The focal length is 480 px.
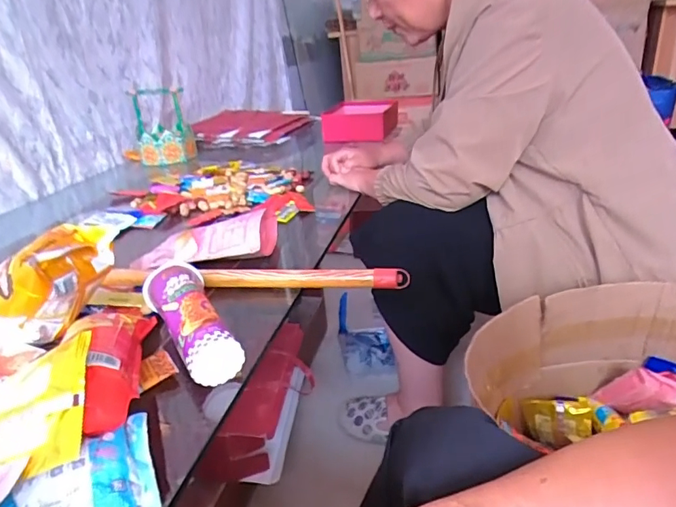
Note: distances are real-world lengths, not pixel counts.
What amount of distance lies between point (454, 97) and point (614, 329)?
440mm

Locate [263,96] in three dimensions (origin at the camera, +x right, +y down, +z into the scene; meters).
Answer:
(-0.386, -0.814, 2.475)

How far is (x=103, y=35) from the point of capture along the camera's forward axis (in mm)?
1390

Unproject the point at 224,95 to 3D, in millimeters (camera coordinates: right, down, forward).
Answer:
(-488, -680, 2049)

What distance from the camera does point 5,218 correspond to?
1083 mm

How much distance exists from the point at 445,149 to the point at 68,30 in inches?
43.71

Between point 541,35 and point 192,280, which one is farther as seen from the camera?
point 541,35

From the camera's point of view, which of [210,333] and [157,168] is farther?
[157,168]

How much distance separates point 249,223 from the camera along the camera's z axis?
0.766 metres

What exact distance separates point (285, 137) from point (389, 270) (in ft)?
3.212

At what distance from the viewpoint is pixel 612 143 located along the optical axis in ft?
2.473

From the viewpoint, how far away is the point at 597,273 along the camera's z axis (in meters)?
0.775

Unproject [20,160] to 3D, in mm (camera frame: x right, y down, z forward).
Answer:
(-740, -216, 1112)

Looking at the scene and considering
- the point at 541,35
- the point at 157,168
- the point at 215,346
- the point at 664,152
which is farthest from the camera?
the point at 157,168

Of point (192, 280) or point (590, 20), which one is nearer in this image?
point (192, 280)

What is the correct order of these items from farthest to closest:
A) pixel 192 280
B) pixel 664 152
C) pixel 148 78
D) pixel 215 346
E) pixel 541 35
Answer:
pixel 148 78
pixel 664 152
pixel 541 35
pixel 192 280
pixel 215 346

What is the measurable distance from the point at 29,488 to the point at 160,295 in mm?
248

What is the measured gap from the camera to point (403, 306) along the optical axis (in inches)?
31.56

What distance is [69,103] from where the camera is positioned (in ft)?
4.115

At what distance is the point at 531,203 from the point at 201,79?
1528 mm

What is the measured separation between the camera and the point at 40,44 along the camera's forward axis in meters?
1.170

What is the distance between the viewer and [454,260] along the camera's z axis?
0.806 meters

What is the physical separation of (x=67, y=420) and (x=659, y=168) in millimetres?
867
